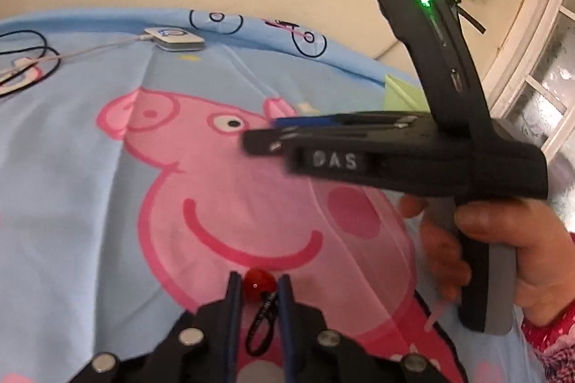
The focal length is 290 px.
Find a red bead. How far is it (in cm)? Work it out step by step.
Location: (257, 280)
Edge pixels: (259, 268), (259, 301)
Span in pixels = 301 - 268 = 33 px
Physical span ≈ 1.5 cm
Depth = focal length × physical span / span in pixels = 290 × 1.5 / 33 = 13.2 cm
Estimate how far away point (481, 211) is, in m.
0.09
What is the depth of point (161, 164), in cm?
16.3
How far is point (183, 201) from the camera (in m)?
0.15
